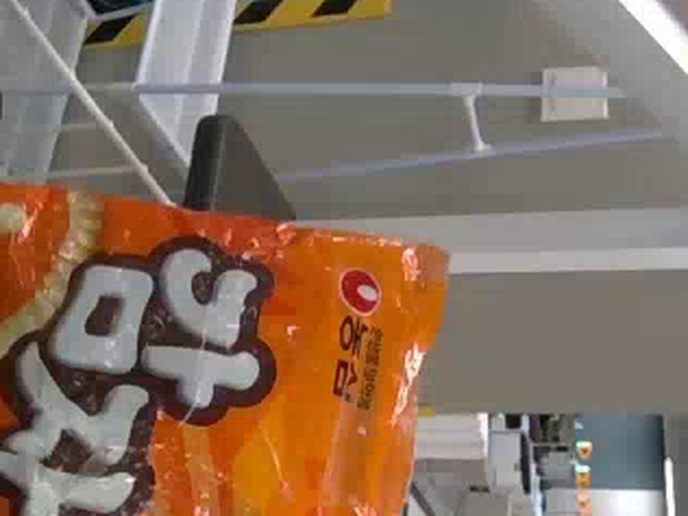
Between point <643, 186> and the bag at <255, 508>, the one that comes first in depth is the bag at <255, 508>.
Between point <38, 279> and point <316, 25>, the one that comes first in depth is point <38, 279>.
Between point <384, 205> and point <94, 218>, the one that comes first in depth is point <94, 218>.
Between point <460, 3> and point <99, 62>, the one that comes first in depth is point <460, 3>.
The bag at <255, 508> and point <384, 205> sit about 1.40 m from each other.
